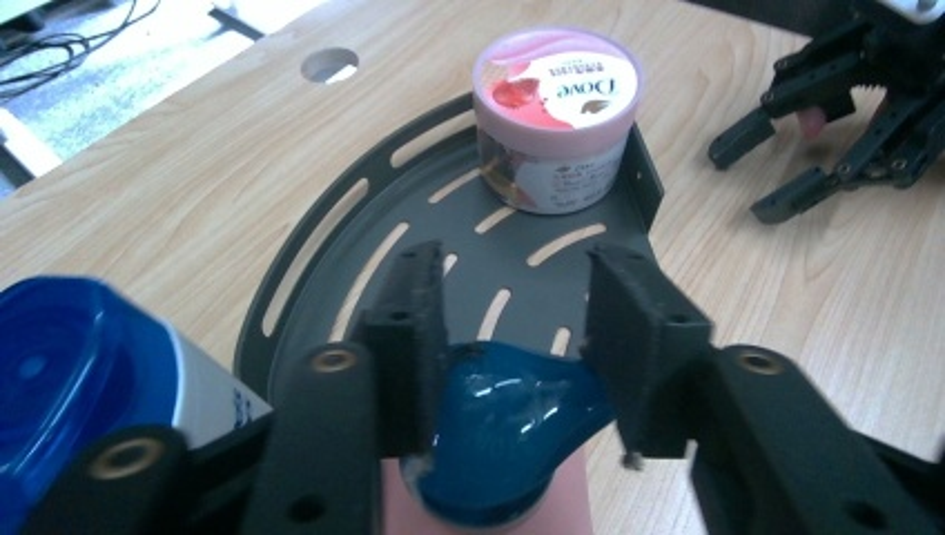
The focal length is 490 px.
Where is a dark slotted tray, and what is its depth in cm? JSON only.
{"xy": [391, 206], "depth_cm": 31.6}
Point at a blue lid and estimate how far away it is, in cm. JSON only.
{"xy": [88, 351], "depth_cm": 8.8}
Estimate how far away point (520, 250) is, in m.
0.294
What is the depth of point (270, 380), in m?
0.253
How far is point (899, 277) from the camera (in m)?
0.274
